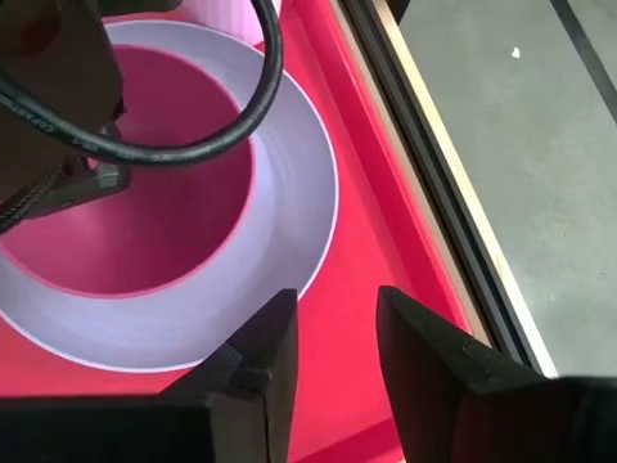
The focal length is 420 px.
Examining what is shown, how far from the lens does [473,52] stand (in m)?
1.612

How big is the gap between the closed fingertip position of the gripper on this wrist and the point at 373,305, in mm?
227

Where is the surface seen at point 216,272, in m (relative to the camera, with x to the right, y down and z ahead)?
(-0.068, 0.030, 0.306)

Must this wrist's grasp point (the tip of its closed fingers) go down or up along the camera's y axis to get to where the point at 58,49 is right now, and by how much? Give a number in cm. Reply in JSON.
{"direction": "up", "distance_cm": 5.9}

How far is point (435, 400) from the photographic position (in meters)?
0.069

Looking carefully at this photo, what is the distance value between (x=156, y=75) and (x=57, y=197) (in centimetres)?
12.5

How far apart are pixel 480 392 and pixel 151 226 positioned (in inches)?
10.32

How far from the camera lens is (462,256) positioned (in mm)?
337

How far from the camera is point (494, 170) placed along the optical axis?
1489mm

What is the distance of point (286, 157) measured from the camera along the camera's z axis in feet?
1.083

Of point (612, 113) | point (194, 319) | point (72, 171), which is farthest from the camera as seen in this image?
point (612, 113)

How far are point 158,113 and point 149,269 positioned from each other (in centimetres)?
10.9

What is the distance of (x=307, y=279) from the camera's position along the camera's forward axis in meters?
0.283

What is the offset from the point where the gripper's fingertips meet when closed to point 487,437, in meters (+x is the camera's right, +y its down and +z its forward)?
(0.016, 0.008, -0.056)

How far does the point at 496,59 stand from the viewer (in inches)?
63.94

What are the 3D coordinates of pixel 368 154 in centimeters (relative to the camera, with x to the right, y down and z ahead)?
(5.0, -6.4, 35.2)

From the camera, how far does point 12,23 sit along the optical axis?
0.078m

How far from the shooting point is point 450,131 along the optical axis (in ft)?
4.926

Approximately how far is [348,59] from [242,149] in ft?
0.529

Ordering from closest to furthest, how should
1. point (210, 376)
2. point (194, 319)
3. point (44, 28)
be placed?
point (210, 376)
point (44, 28)
point (194, 319)

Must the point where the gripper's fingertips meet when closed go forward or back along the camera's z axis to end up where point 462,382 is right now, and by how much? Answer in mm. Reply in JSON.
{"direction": "back", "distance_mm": 49}

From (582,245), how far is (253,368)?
171.9cm

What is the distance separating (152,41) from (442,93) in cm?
140.4

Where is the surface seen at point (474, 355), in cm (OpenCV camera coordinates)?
(2.7, 2.0, 6.8)

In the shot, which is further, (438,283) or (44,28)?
(438,283)

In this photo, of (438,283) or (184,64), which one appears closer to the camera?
(184,64)
